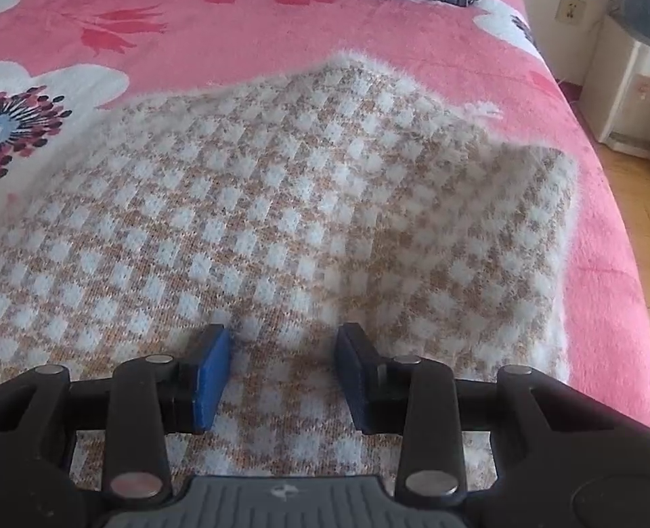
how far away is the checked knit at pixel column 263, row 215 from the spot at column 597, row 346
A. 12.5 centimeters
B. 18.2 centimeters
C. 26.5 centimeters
B
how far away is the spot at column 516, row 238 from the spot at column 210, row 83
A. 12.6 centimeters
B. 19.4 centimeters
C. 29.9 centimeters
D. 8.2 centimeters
C
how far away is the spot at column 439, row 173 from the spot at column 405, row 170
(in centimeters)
1.2 centimeters
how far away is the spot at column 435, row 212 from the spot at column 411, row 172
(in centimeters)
1.8 centimeters
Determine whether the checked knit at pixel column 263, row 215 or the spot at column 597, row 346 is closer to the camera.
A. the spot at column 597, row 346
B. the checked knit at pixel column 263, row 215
B
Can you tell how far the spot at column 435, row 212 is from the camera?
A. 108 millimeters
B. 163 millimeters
B
